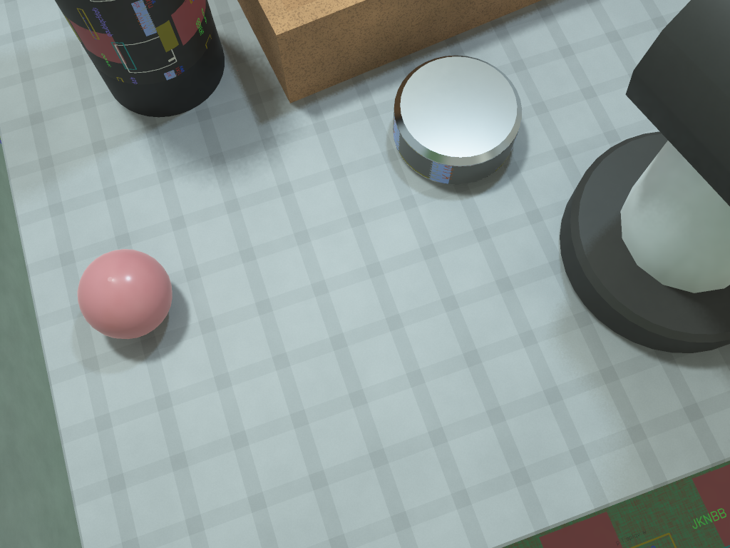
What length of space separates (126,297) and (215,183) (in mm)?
117

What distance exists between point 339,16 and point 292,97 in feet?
0.248

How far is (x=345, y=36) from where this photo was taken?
470mm

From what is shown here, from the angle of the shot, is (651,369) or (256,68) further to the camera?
(256,68)

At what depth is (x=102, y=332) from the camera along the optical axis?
421 mm

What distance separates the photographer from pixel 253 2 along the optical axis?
47.0 centimetres

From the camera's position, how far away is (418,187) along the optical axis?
48.6 centimetres

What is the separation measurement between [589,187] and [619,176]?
21mm

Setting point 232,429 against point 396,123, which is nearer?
point 232,429

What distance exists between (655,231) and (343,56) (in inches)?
9.34

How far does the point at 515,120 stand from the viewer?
0.462 metres

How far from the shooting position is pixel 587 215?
439 millimetres

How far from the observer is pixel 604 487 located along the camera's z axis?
0.418 meters

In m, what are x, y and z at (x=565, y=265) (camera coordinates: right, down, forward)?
(0.130, -0.006, 0.457)

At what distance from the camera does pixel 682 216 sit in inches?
14.30

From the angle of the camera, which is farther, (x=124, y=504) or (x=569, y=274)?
(x=569, y=274)

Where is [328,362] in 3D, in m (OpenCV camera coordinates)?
(-0.023, 0.055, 0.446)
